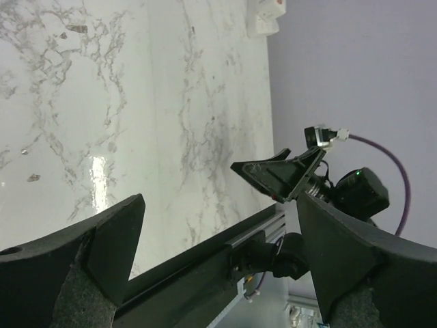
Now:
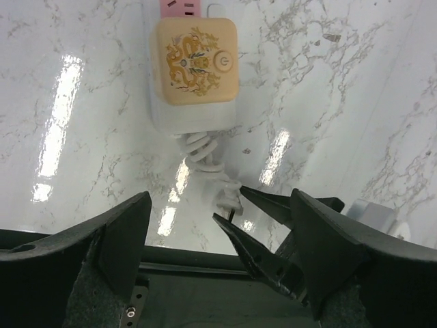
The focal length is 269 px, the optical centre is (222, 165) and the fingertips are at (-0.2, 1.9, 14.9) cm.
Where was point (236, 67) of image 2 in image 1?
out of view
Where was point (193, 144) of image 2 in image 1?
out of view
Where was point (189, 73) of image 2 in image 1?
out of view
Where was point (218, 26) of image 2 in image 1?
out of view
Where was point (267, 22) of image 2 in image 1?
out of view
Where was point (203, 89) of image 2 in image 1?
out of view
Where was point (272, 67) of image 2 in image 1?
[16, 70]
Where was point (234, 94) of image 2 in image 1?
out of view
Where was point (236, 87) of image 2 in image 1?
out of view
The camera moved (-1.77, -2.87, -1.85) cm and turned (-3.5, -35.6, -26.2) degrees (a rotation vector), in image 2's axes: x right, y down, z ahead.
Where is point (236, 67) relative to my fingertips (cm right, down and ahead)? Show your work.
In image 1: out of view, so can't triangulate
Estimated depth ≈ 19.1 cm
Right of the camera = (x − centre x) × depth ÷ focal length = (236 − 222) × 19.1 ÷ 269 = 1.0 cm
Down from the camera = (y − centre y) × depth ÷ focal length = (67 − 165) × 19.1 ÷ 269 = -7.0 cm
Offset = (right, down, depth) − fingertips = (1.0, -7.0, 19.1) − (-0.2, 1.9, 14.9) = (1.2, -8.9, 4.2) cm
If I closed now, would that point be between the fingertips? no
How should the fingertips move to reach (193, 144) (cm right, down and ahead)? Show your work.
In image 1: out of view, so can't triangulate
Estimated depth ≈ 27.8 cm
Right of the camera = (x − centre x) × depth ÷ focal length = (193 − 222) × 27.8 ÷ 269 = -3.0 cm
Down from the camera = (y − centre y) × depth ÷ focal length = (144 − 165) × 27.8 ÷ 269 = -2.2 cm
Offset = (right, down, depth) − fingertips = (-3.0, -2.2, 27.8) − (-0.2, 1.9, 14.9) = (-2.8, -4.1, 12.9) cm
If I closed now, would that point be between the fingertips? no
